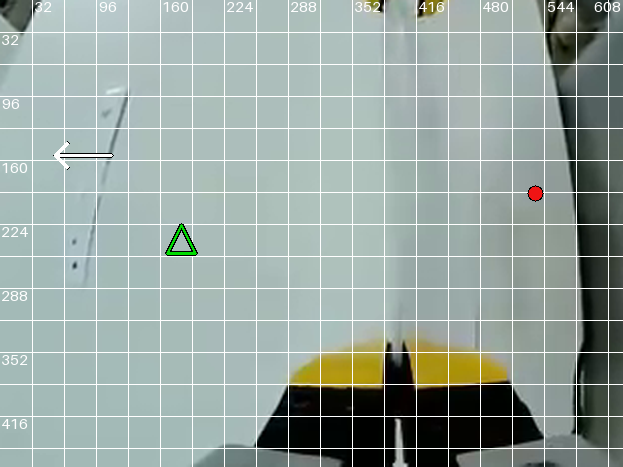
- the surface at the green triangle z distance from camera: 47.0 cm
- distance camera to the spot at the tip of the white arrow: 62.5 cm
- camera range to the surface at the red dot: 33.4 cm
